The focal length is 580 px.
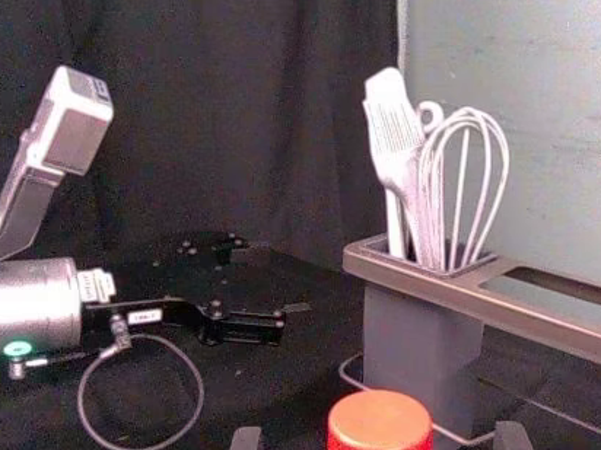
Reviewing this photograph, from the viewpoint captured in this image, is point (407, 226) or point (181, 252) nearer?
point (407, 226)

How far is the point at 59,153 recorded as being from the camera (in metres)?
0.305

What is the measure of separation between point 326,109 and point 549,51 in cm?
34.3

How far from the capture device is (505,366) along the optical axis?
51.2cm

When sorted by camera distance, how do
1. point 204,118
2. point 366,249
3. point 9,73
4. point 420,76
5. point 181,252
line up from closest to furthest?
1. point 366,249
2. point 181,252
3. point 9,73
4. point 204,118
5. point 420,76

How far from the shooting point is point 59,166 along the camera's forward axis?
1.018 feet

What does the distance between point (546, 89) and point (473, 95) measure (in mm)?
114

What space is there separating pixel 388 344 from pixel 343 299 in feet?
1.056

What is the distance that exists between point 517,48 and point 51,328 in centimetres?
70.8

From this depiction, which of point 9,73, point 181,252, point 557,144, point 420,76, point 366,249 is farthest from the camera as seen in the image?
point 420,76

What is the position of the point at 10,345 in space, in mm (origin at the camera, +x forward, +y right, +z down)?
(346, -169, 71)

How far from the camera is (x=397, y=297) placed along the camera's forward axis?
0.315 m

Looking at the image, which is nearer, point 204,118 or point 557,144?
point 557,144

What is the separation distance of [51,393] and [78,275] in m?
0.156

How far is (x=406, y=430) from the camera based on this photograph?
0.153 meters

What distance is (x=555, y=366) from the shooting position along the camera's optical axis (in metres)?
0.507

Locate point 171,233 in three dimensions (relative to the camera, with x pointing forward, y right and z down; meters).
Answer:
(0.886, -0.194, 0.013)

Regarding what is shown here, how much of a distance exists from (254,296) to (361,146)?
38.2cm

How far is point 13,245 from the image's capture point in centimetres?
33.8

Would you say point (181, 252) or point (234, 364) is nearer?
point (181, 252)

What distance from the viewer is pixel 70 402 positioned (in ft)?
1.528

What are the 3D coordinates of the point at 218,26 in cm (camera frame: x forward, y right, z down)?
(82.0, -11.5, -27.9)

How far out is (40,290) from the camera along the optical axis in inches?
13.79
